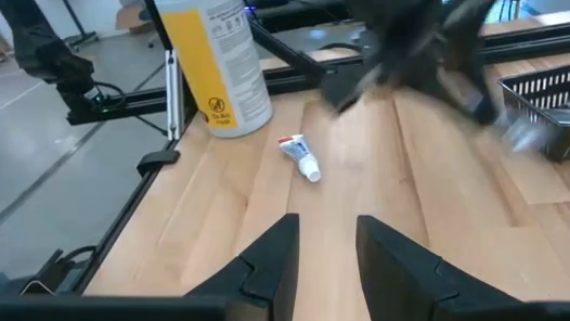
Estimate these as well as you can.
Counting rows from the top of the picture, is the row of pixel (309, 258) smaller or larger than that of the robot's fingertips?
larger
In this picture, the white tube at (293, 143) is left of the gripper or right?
left
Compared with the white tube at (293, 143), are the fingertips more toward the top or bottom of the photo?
bottom
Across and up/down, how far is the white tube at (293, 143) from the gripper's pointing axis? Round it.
left: 2 cm; down: 7 cm
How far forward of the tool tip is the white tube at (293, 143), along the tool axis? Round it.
around 33 cm
